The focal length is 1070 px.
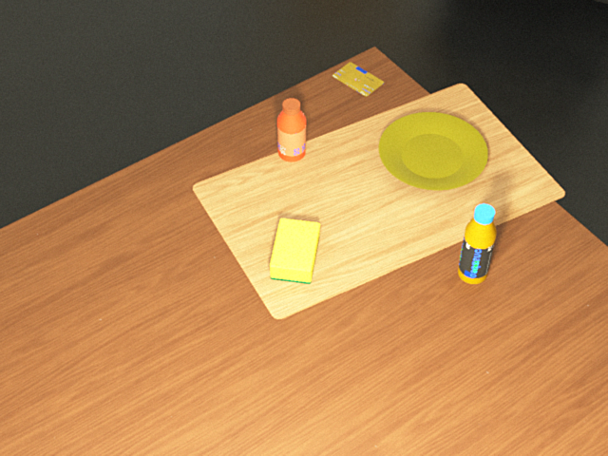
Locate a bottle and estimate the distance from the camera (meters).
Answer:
(478, 245), 1.641 meters

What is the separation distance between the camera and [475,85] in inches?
127.26

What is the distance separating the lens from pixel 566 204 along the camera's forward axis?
115.21 inches

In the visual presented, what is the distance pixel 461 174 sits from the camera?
1.855 m

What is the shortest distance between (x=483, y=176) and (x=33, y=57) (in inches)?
74.60

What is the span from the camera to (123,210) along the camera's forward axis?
71.39 inches

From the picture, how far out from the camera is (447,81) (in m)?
3.246

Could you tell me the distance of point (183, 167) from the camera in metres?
1.877

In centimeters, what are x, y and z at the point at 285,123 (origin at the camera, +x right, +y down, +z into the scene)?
(-3.1, -17.7, 182.2)

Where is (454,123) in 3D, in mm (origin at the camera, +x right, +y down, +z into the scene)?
(271, -189, 1928)

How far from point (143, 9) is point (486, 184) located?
1.921 metres

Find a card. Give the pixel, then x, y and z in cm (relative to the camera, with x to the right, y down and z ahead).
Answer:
(358,79), at (10.3, -28.1, 202.5)

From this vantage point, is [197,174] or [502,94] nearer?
[197,174]

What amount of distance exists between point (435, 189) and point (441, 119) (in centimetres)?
17.6

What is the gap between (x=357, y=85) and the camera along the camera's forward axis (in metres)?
2.015

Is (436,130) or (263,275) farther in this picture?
(436,130)

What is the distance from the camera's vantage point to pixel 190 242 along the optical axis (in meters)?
1.768

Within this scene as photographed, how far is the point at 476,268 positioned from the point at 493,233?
2.96 inches

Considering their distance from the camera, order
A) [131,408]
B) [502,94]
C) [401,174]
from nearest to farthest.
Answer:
[131,408]
[401,174]
[502,94]
